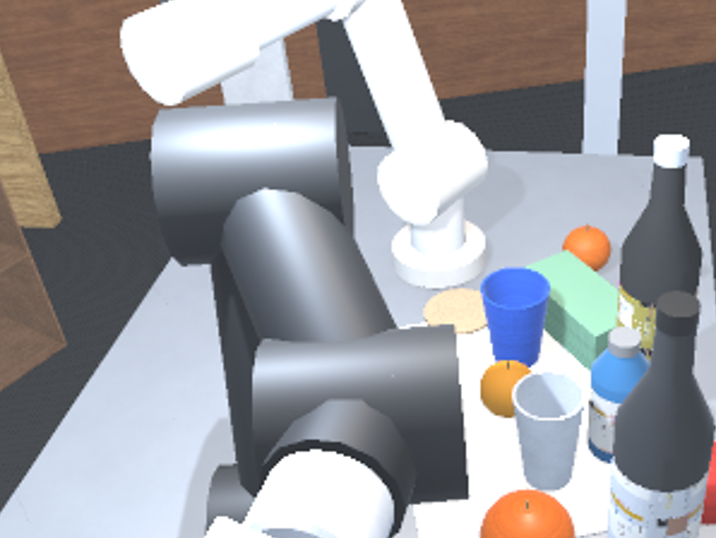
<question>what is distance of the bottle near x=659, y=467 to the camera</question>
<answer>About 67.6 cm.</answer>
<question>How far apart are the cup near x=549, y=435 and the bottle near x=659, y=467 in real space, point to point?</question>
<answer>About 16.9 cm.</answer>
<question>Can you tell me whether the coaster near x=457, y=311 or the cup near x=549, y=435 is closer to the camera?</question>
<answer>The cup.</answer>
